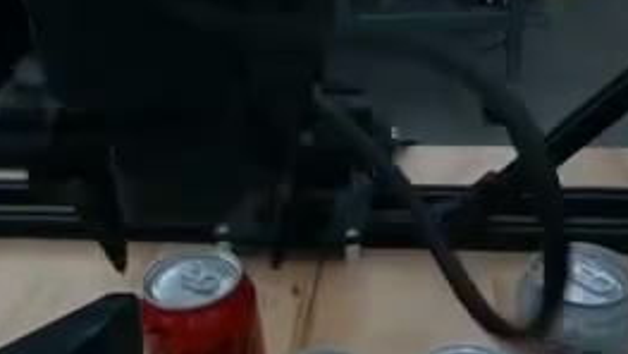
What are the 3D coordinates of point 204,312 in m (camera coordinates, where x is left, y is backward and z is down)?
(0.055, -0.390, 0.068)

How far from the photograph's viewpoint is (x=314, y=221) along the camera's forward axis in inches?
25.02

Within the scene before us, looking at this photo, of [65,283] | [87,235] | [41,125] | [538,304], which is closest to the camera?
[41,125]

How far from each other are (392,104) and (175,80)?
2504 mm

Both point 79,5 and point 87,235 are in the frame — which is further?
point 87,235

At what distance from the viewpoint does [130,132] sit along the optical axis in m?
0.27

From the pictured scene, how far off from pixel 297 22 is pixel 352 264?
0.38 metres

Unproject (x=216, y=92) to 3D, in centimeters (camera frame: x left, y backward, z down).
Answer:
(3.2, -25.5, -2.8)

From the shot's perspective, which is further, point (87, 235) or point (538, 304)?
point (87, 235)

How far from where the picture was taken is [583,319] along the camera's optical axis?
14.79 inches

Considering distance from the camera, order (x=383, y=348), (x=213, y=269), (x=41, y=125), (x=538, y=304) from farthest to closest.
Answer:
(x=383, y=348), (x=213, y=269), (x=538, y=304), (x=41, y=125)

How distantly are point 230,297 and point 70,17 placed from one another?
0.655 ft

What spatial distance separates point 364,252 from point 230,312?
0.25 metres

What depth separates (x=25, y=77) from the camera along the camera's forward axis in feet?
1.17

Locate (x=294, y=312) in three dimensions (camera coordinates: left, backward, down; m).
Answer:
(0.014, -0.569, 0.100)

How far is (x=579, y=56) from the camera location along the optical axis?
294.8 cm

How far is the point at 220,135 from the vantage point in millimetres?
270

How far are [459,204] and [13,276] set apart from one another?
367 mm

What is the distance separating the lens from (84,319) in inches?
3.77

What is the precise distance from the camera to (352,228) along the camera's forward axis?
623 mm

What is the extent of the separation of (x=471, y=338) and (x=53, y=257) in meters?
0.35

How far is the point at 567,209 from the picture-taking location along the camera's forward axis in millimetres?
646

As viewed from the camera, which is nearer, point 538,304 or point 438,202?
point 538,304
